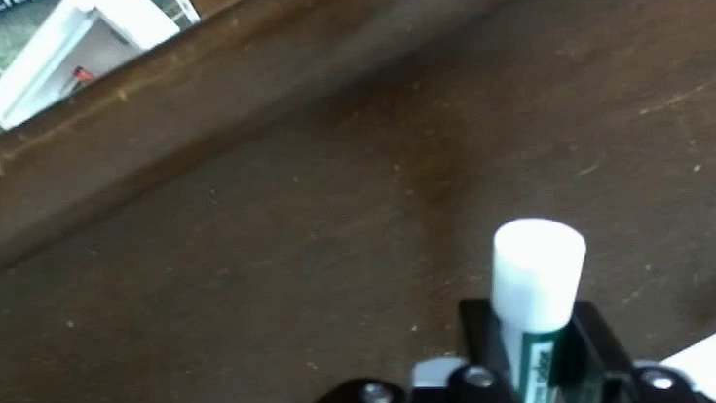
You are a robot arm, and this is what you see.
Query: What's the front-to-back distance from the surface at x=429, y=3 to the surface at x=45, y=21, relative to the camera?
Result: 8.8 cm
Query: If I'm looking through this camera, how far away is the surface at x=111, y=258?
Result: 21.8 cm
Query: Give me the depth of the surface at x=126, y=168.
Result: 18.6 cm
